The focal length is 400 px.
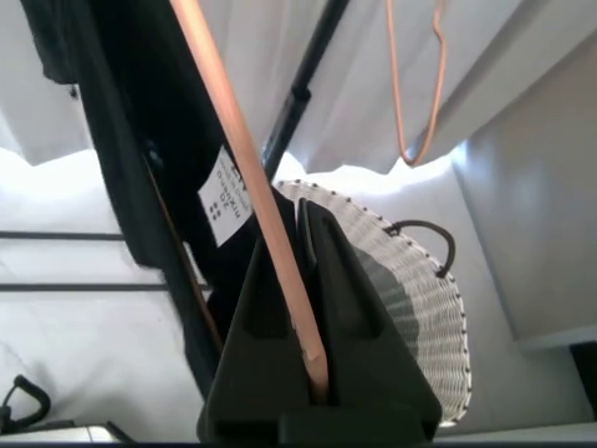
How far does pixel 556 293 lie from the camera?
122.9 centimetres

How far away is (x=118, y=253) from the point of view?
1.060 meters

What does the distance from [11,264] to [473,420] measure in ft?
4.413

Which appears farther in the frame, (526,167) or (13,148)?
(526,167)

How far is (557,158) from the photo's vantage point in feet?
4.021

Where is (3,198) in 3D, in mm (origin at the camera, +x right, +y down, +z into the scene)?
(-795, -69, 1001)

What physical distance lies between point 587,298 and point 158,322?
116.2cm

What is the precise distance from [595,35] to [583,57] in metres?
0.055

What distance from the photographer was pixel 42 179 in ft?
3.440

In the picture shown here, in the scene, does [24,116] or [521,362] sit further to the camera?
[521,362]

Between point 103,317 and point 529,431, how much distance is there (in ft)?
4.000

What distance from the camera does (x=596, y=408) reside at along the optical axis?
4.310 ft

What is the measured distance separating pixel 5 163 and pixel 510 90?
1432 millimetres

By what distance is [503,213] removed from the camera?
4.546 feet

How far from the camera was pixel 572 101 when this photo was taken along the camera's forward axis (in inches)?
46.51

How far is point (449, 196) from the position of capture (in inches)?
58.87

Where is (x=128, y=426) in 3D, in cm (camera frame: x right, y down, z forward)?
(-40.5, 48.1, 91.5)

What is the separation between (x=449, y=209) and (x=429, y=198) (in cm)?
8.3

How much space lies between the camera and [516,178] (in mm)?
1339

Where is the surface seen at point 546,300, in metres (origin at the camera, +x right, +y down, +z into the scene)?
(0.732, 0.227, 1.254)

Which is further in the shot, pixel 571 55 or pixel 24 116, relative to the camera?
pixel 571 55
